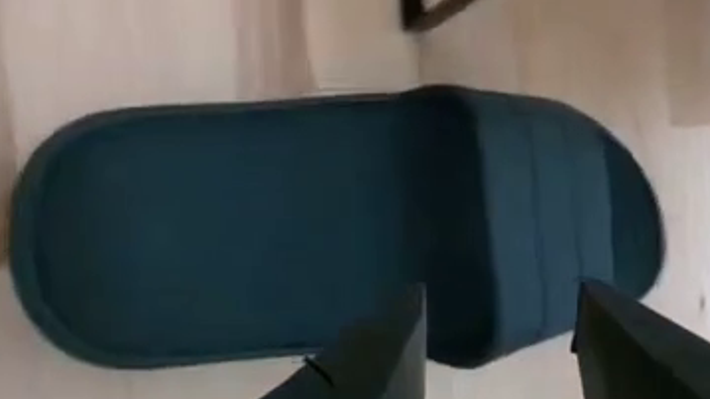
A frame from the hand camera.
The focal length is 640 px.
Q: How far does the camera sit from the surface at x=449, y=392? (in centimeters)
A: 24.7 centimeters
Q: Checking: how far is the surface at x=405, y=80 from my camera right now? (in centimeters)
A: 24.9 centimeters
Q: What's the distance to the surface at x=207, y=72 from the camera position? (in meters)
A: 0.219 meters
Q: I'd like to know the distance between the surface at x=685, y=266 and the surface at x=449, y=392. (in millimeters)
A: 149 millimeters
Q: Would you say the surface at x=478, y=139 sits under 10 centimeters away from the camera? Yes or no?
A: no
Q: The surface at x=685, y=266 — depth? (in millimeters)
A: 307 millimeters
